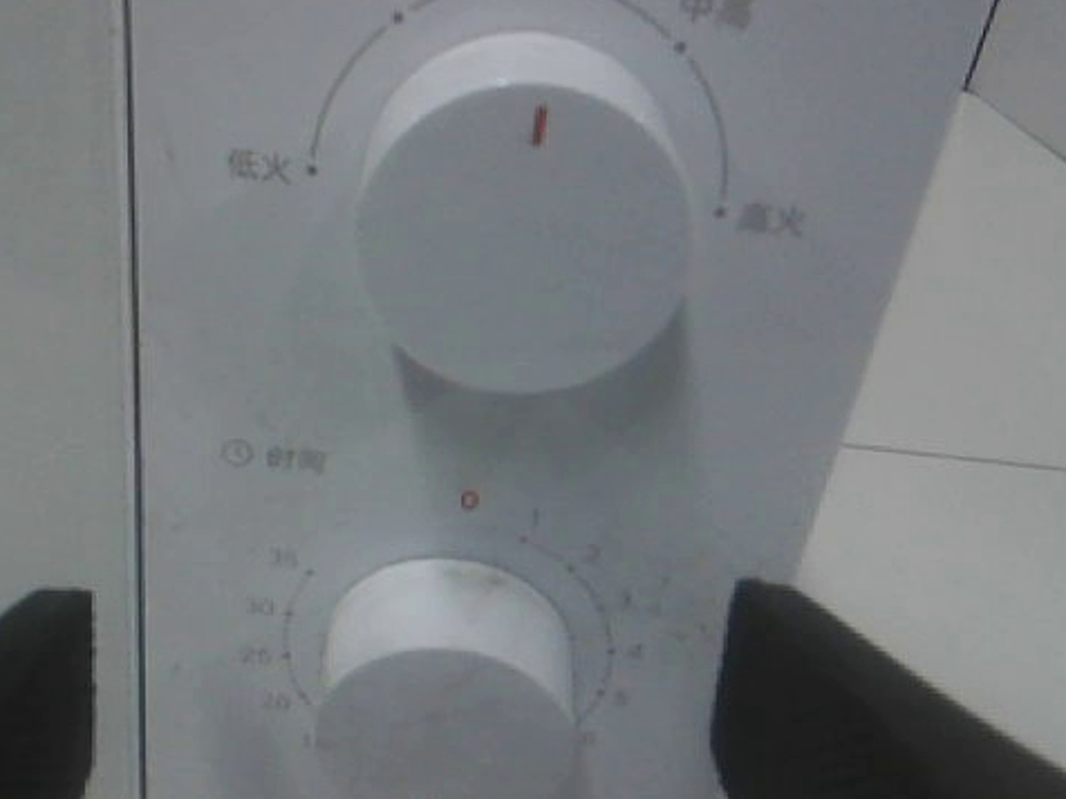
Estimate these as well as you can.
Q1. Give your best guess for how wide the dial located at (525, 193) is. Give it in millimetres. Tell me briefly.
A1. In reality, the dial located at (525, 193) is 35 millimetres wide.

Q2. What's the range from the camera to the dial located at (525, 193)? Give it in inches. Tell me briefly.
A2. Seen from the camera, the dial located at (525, 193) lies at a depth of 4.5 inches.

